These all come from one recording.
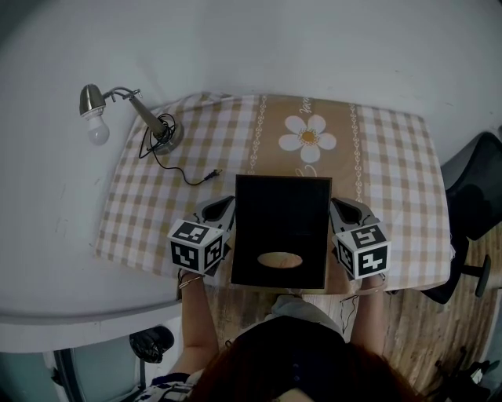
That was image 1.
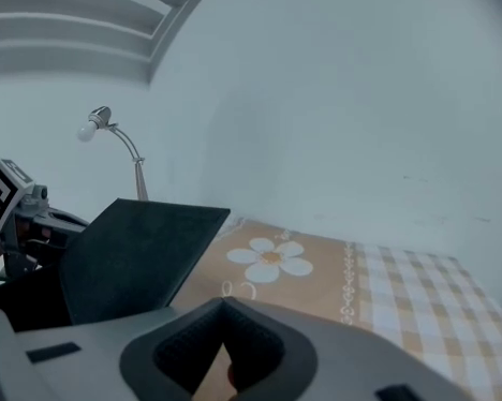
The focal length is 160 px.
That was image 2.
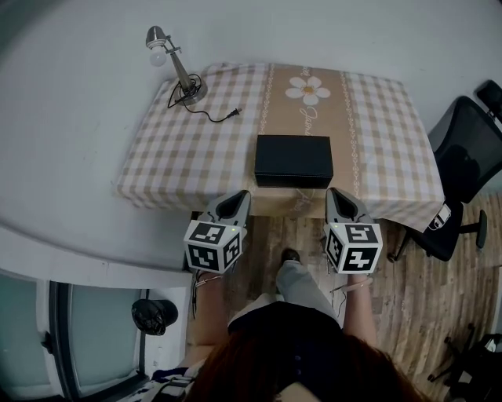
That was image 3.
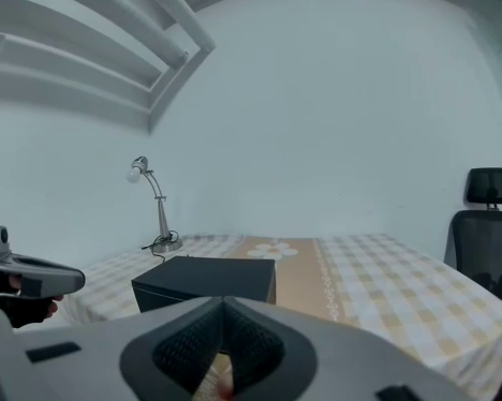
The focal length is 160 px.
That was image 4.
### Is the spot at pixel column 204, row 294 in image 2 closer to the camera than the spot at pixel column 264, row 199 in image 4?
yes

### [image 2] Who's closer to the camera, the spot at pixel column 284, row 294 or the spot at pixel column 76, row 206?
the spot at pixel column 284, row 294

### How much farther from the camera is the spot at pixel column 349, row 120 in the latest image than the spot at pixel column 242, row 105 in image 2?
15.7 centimetres

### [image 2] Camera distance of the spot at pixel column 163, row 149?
70.3 centimetres

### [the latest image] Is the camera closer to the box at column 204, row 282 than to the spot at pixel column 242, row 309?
no

